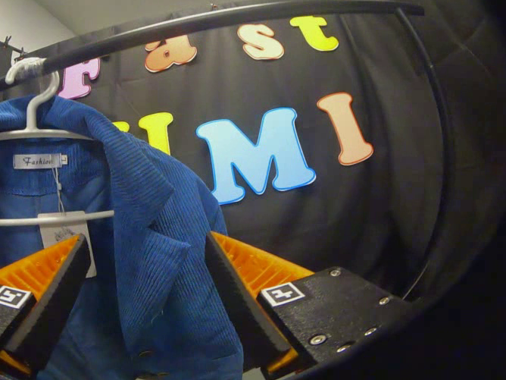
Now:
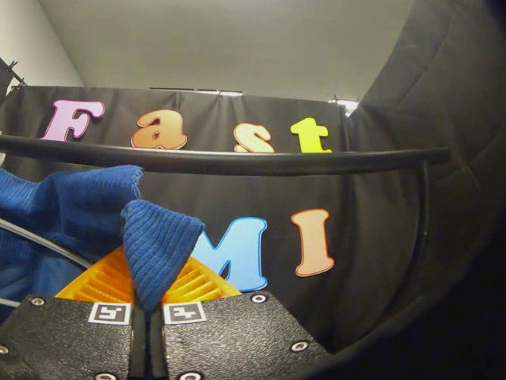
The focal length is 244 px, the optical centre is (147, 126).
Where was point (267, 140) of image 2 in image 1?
[271, 36]
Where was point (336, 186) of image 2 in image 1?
[351, 71]
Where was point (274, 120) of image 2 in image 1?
[273, 19]
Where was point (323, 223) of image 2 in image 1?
[349, 107]
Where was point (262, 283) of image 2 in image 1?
[311, 176]
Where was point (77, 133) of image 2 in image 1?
[93, 75]
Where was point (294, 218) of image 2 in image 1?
[319, 103]
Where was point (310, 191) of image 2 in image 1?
[327, 78]
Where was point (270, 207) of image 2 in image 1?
[294, 96]
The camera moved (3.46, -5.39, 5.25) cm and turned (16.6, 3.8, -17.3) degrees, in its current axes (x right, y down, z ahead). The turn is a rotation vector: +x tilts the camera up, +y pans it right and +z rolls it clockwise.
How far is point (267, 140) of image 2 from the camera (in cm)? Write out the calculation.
In image 1: (271, 36)
Lens distortion: too large to triangulate
Estimated depth ≈ 92.5 cm
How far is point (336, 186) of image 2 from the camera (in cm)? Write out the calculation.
In image 1: (351, 71)
Lens distortion: too large to triangulate
Estimated depth ≈ 71.8 cm
